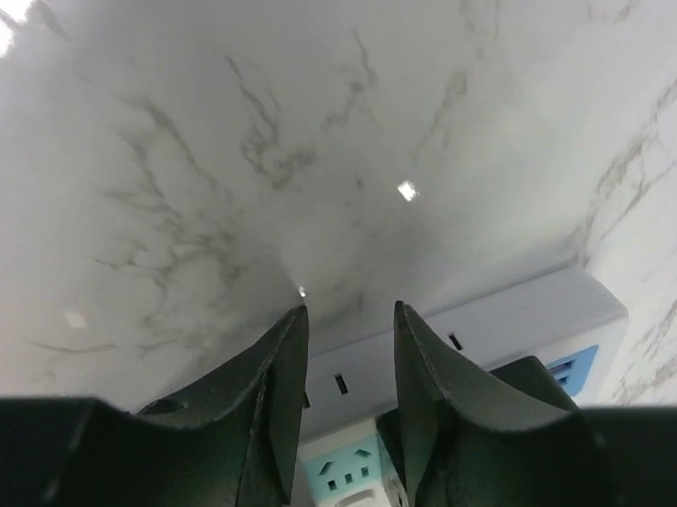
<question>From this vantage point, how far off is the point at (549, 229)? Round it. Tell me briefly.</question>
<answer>The depth is 17 centimetres.</answer>
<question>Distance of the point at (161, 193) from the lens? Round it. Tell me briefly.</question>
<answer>11 centimetres or so.</answer>
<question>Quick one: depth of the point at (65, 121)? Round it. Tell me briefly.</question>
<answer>Around 9 centimetres.</answer>
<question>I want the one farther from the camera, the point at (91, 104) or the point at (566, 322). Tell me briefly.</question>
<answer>It's the point at (566, 322).</answer>
